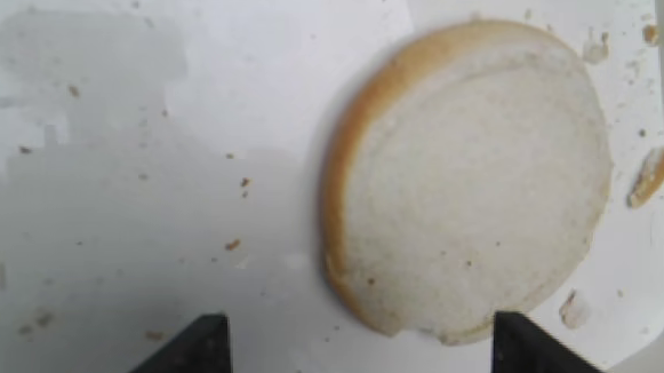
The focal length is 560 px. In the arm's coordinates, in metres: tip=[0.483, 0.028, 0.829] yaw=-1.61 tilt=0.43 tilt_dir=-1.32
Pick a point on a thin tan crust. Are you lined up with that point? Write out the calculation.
Thin tan crust: pixel (438, 49)
Spot straight below the gripper: (303, 290)
Offset right in the image ≈ 0.035 m
Offset up in the image ≈ 0.064 m
Image right, in the arm's axes = (cos(yaw), sin(yaw)) = (cos(-1.61), sin(-1.61)) = (-0.039, -0.999)
Image up, in the arm's axes = (-sin(yaw), cos(yaw)) = (0.999, -0.039)
Move = offset right × image right + offset up × image up = 0.035 × (-0.039, -0.999) + 0.064 × (0.999, -0.039) = (0.063, -0.037) m
Target = tip + move = (0.483, 0.028) + (0.063, -0.037) = (0.546, -0.009) m
Distance to move = √(0.063² + (-0.037)²) = 0.073 m
Lined up (within 0.02 m)? 0.073 ≥ 0.02, so no
